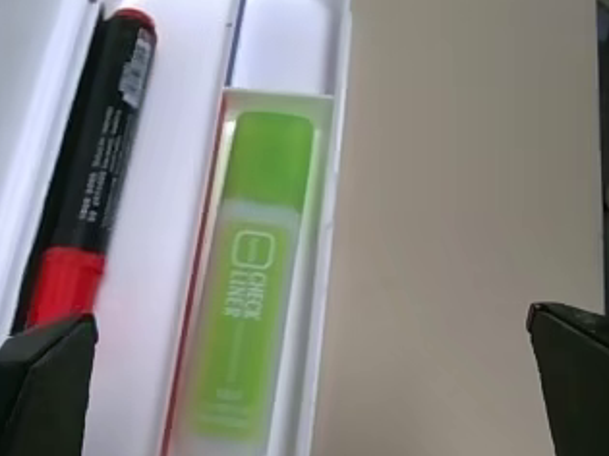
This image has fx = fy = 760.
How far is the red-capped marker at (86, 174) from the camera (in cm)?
22.4
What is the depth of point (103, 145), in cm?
23.4
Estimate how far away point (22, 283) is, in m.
0.217
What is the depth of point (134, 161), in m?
0.247
